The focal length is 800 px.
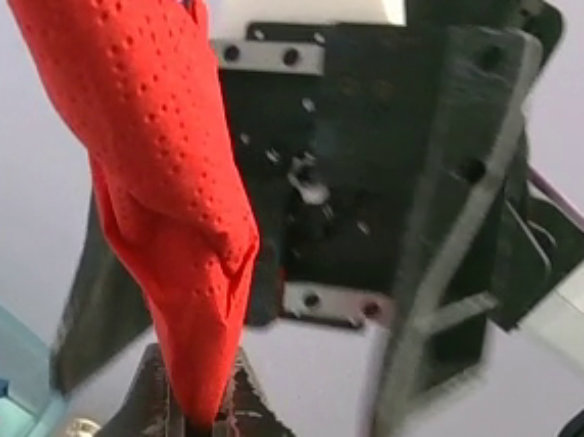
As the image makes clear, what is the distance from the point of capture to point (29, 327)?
0.839 metres

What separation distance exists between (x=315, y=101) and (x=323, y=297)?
0.211 feet

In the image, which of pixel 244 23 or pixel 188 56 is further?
pixel 244 23

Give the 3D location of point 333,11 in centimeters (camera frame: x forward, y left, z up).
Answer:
(26.9, -1.3, 6.8)

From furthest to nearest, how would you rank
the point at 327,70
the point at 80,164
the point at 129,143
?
the point at 80,164
the point at 327,70
the point at 129,143

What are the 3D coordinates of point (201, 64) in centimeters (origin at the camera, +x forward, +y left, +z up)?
(9.6, 1.1, 1.8)

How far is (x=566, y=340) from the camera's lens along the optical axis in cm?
41.3

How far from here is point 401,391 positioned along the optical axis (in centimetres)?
21.8

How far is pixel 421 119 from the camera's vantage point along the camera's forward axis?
24.2 cm

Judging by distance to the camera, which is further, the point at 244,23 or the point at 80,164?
the point at 80,164

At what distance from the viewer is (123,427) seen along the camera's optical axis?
9.9 centimetres

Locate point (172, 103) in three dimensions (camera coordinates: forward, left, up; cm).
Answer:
(9.1, 1.4, 1.3)

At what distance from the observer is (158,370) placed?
12.4 centimetres

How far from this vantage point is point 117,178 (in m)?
0.094

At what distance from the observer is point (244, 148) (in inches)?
10.53

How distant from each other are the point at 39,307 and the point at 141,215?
2.581ft

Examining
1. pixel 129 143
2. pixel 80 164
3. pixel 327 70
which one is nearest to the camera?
pixel 129 143

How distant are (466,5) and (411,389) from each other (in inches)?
6.13

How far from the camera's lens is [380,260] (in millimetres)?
257

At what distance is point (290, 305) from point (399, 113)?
0.074 meters

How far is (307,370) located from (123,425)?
2.540 feet
